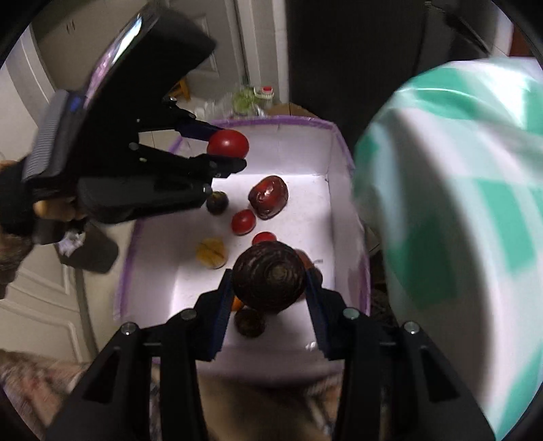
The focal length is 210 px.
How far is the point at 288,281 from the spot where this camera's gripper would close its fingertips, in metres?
0.02

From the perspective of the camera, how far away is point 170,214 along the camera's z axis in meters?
0.27

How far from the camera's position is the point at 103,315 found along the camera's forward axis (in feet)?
2.29

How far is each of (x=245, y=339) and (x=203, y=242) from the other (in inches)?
5.52

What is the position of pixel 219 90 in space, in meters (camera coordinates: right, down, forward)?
(-0.337, -0.869, 1.123)

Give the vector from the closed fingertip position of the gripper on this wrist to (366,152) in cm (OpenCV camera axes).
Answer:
(7.0, -9.0, 0.9)

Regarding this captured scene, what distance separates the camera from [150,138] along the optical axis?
3.940 feet

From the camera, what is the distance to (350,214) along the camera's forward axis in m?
0.23

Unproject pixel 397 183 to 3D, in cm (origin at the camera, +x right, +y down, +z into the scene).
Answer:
(8.1, -2.6, 11.5)

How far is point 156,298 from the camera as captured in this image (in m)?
0.23

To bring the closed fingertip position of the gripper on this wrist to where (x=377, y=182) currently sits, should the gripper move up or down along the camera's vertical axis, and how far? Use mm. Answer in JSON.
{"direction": "up", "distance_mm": 65}

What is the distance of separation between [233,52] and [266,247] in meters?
1.12

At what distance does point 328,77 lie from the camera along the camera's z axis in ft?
1.86

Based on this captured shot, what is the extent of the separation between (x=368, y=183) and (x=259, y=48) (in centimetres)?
97.1

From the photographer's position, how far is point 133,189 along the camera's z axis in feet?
0.31

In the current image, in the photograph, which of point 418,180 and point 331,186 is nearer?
point 418,180

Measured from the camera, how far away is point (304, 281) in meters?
0.12

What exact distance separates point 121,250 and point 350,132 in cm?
114.8

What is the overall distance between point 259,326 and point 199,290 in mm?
103

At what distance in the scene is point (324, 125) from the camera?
26.3 cm

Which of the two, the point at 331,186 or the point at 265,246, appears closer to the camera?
the point at 265,246

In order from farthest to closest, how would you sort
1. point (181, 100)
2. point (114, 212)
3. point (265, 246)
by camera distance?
point (181, 100), point (265, 246), point (114, 212)

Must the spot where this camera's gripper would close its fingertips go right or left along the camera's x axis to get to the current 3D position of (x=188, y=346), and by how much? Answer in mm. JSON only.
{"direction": "left", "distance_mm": 30}

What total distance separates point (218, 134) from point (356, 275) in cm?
17.5

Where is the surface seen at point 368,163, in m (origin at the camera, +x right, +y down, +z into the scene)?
(0.070, -0.044, 0.136)

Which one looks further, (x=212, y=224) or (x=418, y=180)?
(x=212, y=224)

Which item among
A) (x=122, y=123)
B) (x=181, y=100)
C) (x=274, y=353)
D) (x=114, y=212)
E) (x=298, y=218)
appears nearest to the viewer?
(x=122, y=123)
